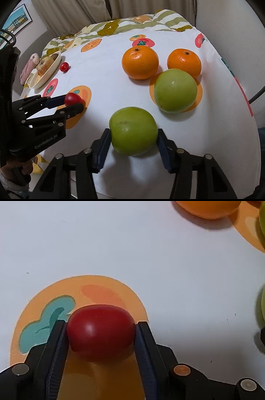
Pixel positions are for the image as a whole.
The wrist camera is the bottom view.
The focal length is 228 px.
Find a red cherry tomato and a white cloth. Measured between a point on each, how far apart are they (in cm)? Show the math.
Red cherry tomato: at (100, 332), depth ≈ 10.4 cm
White cloth: at (66, 221), depth ≈ 17.7 cm
Difference across the image ≈ 7.3 cm
Depth difference = 17.7 − 10.4 = 7.3 cm
Total distance = √(difference across the image² + depth difference²) = √(7.3² + 7.3²) = 10.3 cm
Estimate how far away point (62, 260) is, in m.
0.160
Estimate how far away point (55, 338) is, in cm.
10.0
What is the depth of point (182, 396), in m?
0.067
